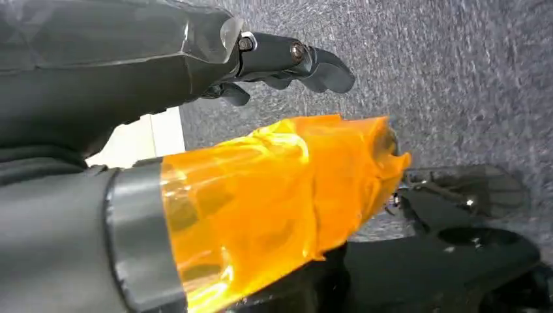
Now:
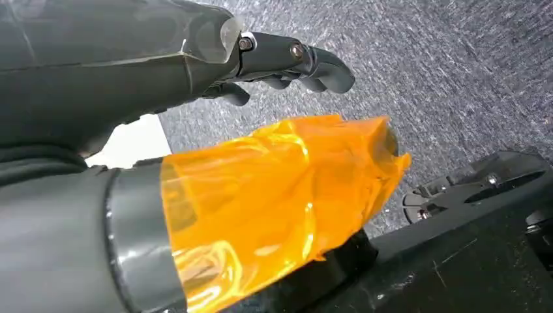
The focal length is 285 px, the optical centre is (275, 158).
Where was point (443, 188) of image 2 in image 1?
[423, 181]
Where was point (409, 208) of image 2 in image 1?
hidden
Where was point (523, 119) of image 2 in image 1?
[525, 143]
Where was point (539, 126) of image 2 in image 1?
[535, 154]
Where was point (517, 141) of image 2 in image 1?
[508, 160]
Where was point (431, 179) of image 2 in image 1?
[415, 167]
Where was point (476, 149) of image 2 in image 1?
[468, 154]
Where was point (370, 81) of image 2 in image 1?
[397, 49]
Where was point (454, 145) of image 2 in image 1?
[450, 144]
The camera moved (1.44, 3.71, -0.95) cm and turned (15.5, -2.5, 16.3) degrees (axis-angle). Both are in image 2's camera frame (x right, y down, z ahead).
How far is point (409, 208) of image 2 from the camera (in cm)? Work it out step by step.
Same point in image 1: hidden, so can't triangulate
Estimated depth ≈ 49.8 cm
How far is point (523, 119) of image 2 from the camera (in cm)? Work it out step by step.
Same point in image 1: (525, 143)
Lens distortion: small
Corrected for the turn = (525, 143) rotated by (-15.5, 2.5, -16.3) degrees = (541, 146)
Shift in y = 146 - 119 = 27 px
Pixels from centre = 146 - 158 = -12 px
Depth = (focal length * move down - pixels from centre * move ahead) / shift = (285 * 3.71 - (-12) * (-0.95)) / 27 = (1057.35 - 11.4) / 27 = 1045.95 / 27 = 38.7 cm
